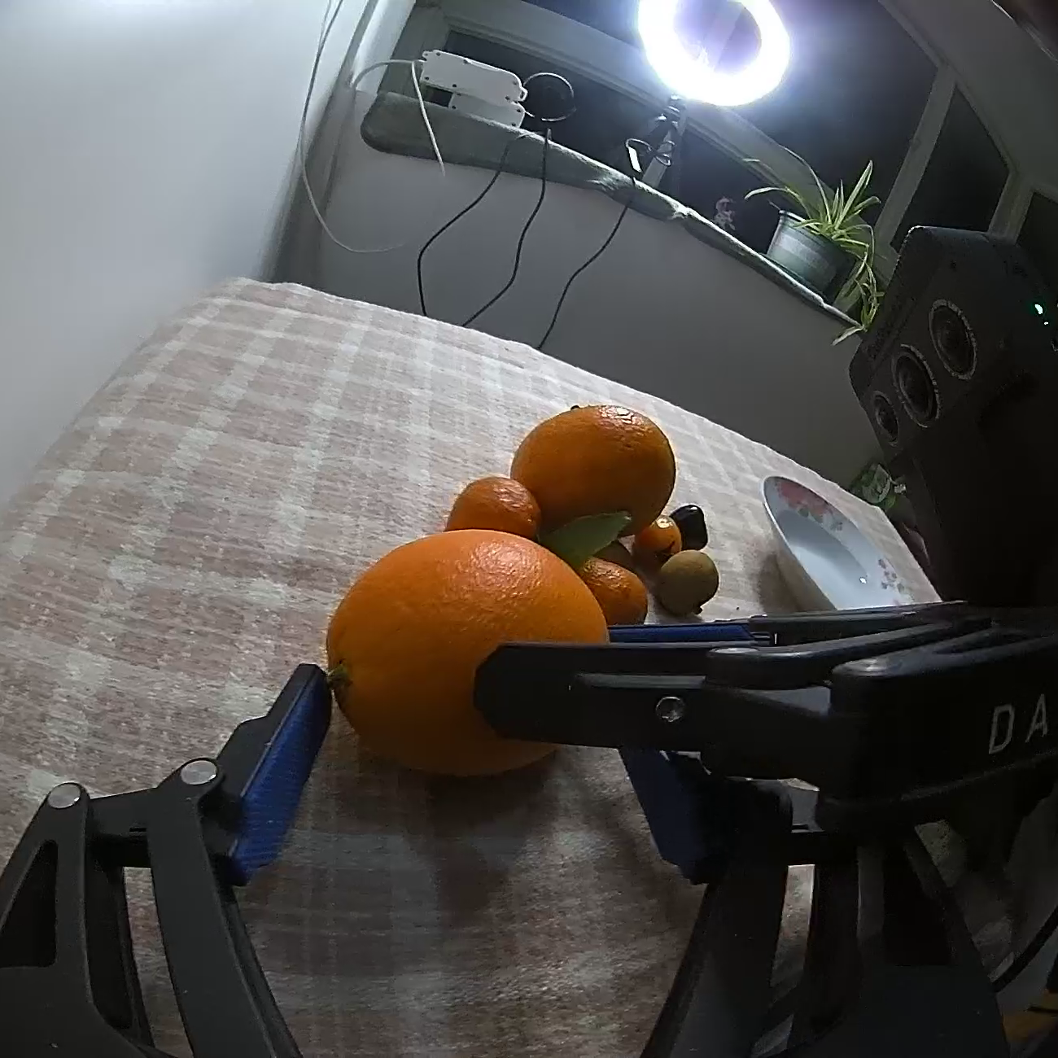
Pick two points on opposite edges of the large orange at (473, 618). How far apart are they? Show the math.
True size ≈ 5.9 cm
Opposite edges: (401, 763), (515, 535)
Apparent size = √((515 − 401)² + (763 − 535)²) = 255 px
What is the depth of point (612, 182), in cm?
49.8
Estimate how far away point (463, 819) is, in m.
0.123
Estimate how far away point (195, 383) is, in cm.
21.7
